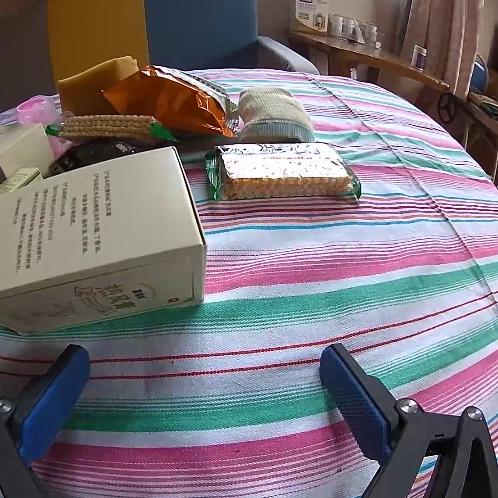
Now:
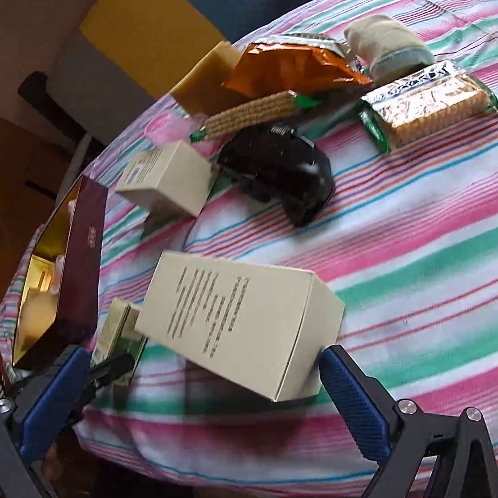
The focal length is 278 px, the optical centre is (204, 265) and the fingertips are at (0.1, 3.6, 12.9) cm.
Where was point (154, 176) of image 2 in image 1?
out of view
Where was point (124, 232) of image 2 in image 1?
out of view
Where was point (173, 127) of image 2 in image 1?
[42, 114]
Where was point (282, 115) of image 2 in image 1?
[133, 136]
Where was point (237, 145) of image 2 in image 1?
[80, 150]
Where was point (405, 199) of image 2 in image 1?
[212, 244]
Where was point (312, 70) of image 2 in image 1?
[187, 108]
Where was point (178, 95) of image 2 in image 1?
[63, 86]
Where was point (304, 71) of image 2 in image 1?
[180, 107]
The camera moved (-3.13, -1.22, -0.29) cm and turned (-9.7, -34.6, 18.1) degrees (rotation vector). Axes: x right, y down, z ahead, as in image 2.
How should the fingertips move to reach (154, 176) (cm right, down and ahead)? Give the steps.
Same point in image 1: out of view, so can't triangulate
Estimated depth: about 22.0 cm
Right of the camera: about -4.2 cm
Down from the camera: about -7.3 cm
From the fingertips = (right, down, depth) - fingertips = (-4.2, -7.3, 22.0) - (0.1, 3.6, 12.9) = (-4.3, -10.9, 9.1) cm
Between the fingers? no
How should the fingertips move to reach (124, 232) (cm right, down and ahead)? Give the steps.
Same point in image 1: out of view, so can't triangulate
Estimated depth: about 33.5 cm
Right of the camera: about -10.0 cm
Down from the camera: about -4.1 cm
From the fingertips = (right, down, depth) - fingertips = (-10.0, -4.1, 33.5) - (0.1, 3.6, 12.9) = (-10.1, -7.7, 20.6) cm
Between the fingers? no
